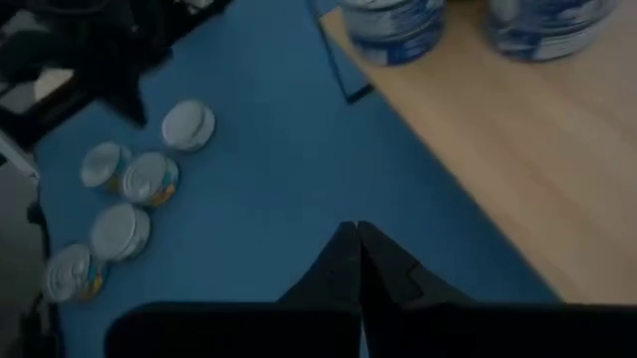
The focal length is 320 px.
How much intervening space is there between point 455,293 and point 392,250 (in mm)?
24

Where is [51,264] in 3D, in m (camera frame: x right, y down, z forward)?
(-0.396, 0.123, 0.469)

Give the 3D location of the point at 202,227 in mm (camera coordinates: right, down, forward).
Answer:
(-167, 66, 456)

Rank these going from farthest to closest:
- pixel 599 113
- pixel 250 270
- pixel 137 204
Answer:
pixel 137 204 > pixel 250 270 > pixel 599 113

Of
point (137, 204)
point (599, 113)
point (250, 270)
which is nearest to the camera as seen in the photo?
point (599, 113)

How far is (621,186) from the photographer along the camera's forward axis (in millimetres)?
202

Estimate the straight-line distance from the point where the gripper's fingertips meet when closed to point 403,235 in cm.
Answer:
28.2

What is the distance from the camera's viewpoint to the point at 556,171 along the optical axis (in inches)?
8.49

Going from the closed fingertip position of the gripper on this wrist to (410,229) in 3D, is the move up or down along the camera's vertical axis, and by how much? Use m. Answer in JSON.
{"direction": "down", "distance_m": 0.038}

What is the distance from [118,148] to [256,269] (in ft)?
1.021

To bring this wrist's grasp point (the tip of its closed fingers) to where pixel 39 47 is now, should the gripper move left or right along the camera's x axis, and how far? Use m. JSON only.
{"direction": "left", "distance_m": 0.251}

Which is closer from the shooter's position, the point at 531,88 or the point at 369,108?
the point at 531,88

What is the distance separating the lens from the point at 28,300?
1.629 ft

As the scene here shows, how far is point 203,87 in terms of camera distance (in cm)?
55.3

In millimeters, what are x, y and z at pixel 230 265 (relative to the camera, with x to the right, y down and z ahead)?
(-118, 111, 422)

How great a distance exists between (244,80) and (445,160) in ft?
1.293

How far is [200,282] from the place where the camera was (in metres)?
0.426

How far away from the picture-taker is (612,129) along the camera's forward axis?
0.215m

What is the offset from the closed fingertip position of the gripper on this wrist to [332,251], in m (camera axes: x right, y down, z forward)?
(-0.007, 0.000, -0.026)

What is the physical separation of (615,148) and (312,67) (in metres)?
0.388

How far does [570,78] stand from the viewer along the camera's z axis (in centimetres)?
23.4

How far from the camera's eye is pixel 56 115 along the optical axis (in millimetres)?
623

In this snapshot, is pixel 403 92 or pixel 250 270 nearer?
pixel 403 92

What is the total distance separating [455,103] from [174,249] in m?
0.405

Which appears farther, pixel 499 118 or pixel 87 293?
pixel 87 293

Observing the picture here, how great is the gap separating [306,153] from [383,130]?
110 mm

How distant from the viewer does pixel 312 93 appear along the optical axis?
1.582 feet
